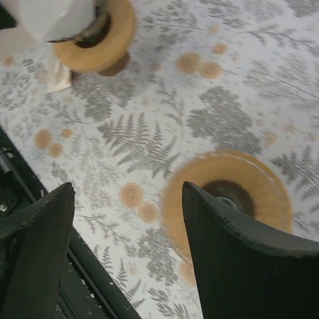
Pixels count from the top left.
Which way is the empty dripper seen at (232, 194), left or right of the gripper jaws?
Right.
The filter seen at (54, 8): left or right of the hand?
Left.
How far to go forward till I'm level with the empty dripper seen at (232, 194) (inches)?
2.3 inches.
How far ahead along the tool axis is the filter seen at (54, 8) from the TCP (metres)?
0.209 metres.
